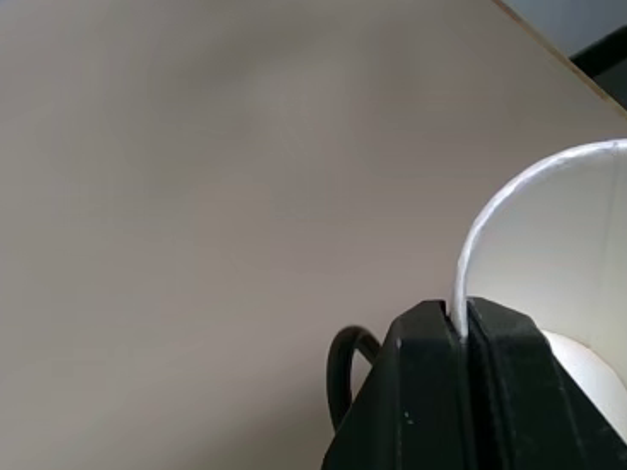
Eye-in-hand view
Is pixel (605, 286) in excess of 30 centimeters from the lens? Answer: No.
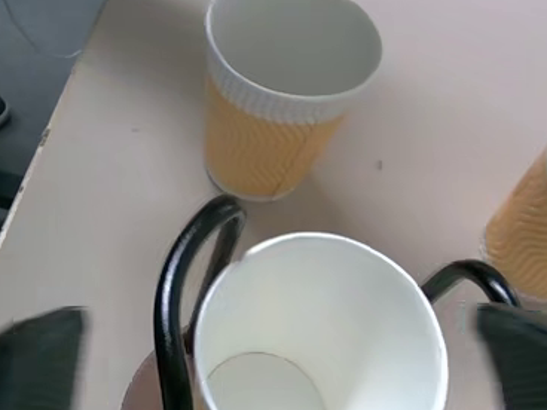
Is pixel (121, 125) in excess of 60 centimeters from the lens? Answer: No.
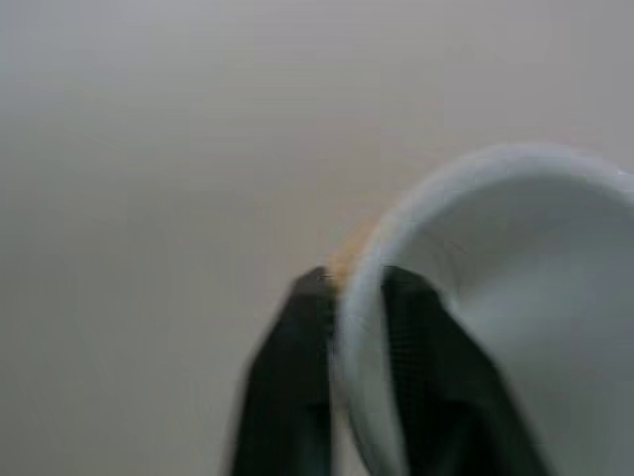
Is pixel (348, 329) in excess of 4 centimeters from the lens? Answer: Yes.
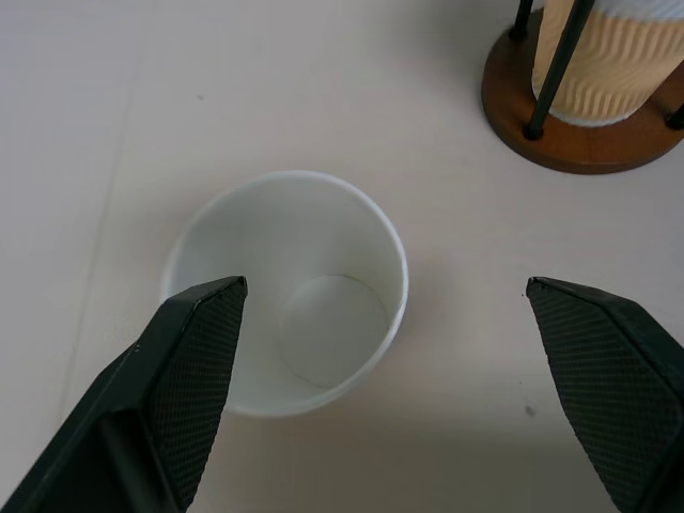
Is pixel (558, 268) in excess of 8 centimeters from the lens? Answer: Yes.
